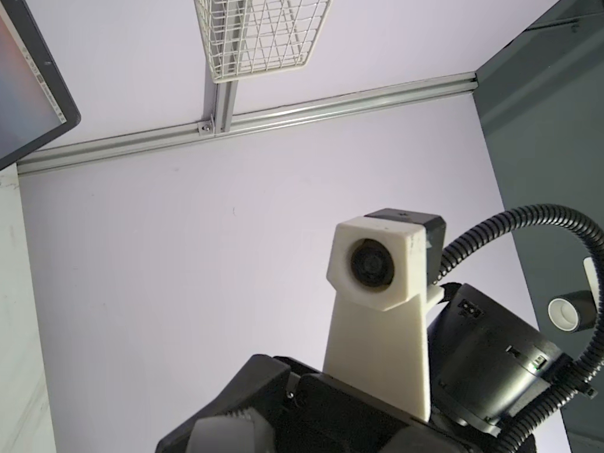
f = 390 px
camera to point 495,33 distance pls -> About 81.4 cm
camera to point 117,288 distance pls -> About 68.1 cm
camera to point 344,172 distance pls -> About 84.3 cm
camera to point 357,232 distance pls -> About 17.2 cm
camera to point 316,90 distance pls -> About 80.1 cm
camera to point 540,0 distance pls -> About 75.9 cm
